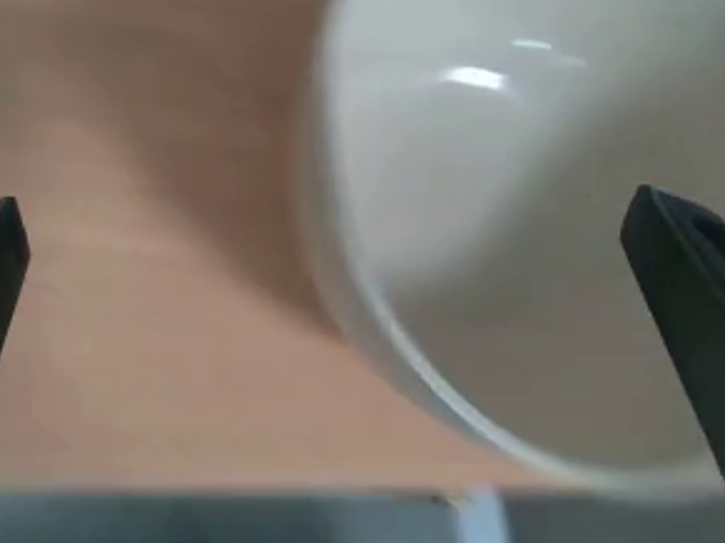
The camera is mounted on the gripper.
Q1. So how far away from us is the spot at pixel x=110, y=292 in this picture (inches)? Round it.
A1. approx. 8 inches

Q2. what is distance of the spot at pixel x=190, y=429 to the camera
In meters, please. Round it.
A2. approx. 0.21 meters

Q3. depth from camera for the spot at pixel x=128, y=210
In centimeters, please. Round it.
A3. approx. 21 centimeters

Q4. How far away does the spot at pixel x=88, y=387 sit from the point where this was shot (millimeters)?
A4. approx. 200 millimeters

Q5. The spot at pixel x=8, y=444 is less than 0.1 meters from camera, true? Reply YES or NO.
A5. NO

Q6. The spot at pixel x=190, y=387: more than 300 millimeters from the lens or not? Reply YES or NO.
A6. NO

